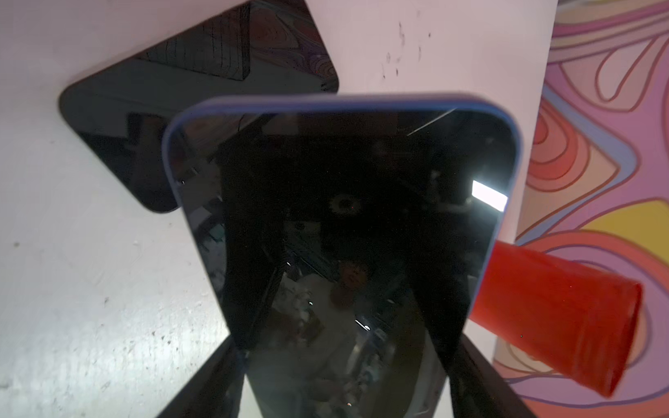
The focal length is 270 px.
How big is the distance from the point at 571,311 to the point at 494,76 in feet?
0.83

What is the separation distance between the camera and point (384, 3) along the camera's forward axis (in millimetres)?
221

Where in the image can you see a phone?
(342, 252)

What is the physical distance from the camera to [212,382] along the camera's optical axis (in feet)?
0.25

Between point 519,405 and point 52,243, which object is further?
point 52,243

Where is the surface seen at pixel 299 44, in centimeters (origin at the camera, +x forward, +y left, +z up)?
(18.4, 2.4, 10.6)

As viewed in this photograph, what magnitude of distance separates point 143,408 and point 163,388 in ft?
0.04

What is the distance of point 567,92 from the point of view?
0.42m

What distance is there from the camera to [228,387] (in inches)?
3.39

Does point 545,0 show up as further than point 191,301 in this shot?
Yes

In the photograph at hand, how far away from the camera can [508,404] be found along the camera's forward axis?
0.07m

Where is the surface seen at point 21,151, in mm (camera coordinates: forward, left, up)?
(129, 145, 25)

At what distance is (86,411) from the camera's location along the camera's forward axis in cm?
16.4

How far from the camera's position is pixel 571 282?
0.866 ft

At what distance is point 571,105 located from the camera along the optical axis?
41.5cm

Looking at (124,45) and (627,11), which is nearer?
(124,45)

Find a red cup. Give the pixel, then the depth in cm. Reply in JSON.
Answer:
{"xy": [554, 316], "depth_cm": 26.2}

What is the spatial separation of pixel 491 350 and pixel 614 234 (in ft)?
0.80

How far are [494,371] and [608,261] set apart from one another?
0.46m
